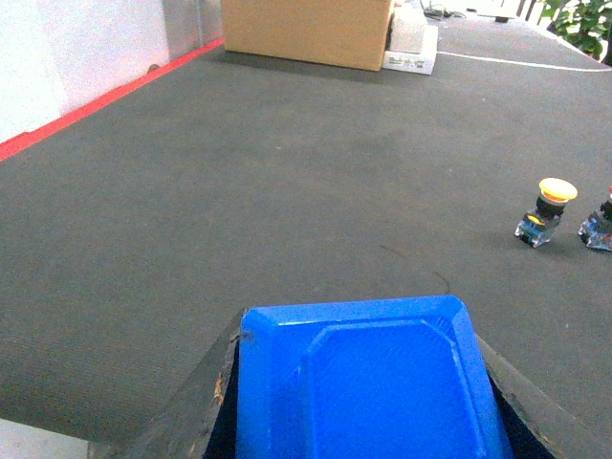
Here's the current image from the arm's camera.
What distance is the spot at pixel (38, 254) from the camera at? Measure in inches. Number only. 16.5
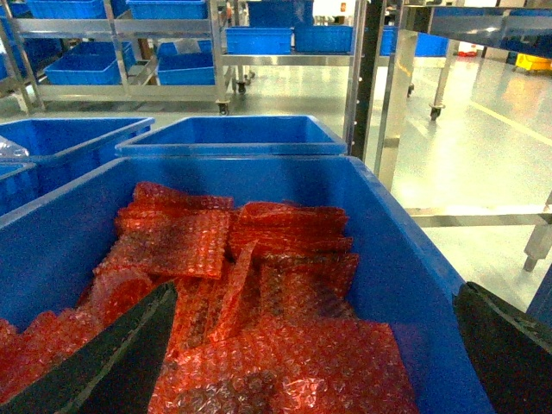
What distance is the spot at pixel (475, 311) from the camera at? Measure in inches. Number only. 3.6
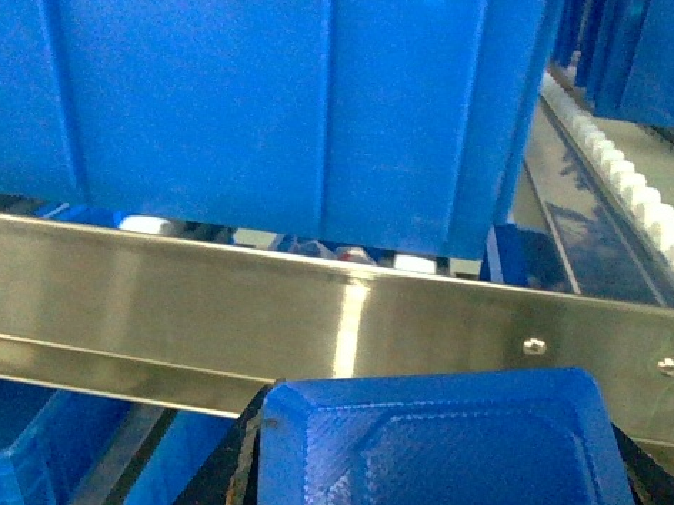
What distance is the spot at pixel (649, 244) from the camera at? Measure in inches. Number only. 14.4
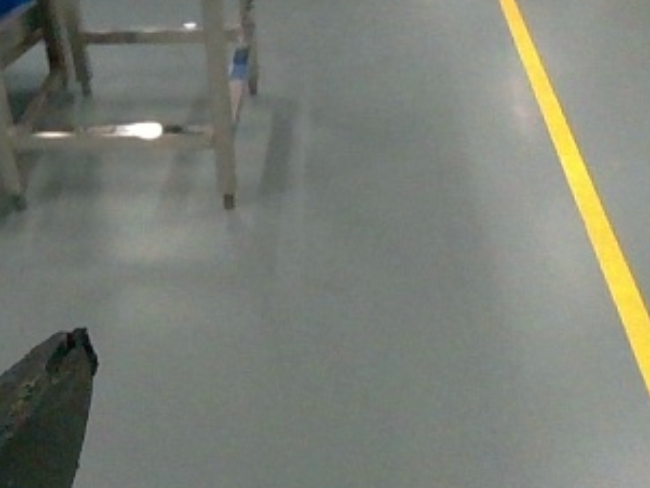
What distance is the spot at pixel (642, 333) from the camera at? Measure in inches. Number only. 62.6
